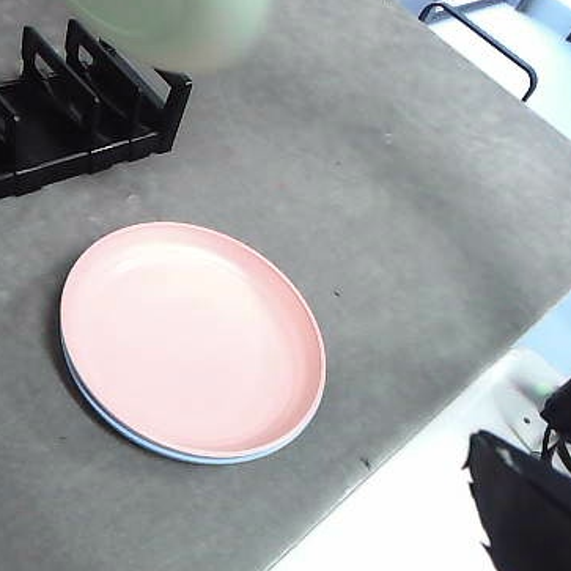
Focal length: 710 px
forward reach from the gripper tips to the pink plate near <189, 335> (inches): 15.4
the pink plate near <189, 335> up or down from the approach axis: down
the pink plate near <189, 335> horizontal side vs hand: left
